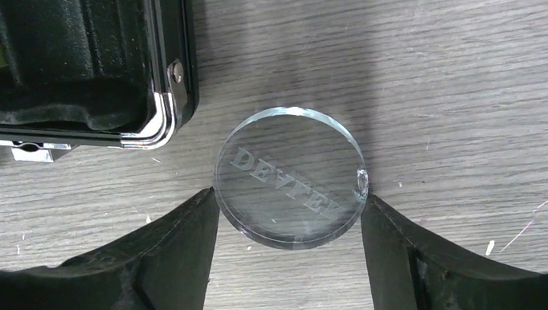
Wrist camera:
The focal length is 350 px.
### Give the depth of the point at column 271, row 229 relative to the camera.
around 0.15 metres

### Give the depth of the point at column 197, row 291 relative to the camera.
around 0.12 metres

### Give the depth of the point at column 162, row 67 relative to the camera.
around 0.10 metres

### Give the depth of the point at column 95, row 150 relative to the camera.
around 0.16 metres

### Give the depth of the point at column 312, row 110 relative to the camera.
around 0.14 metres

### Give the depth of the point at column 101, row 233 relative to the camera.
around 0.18 metres

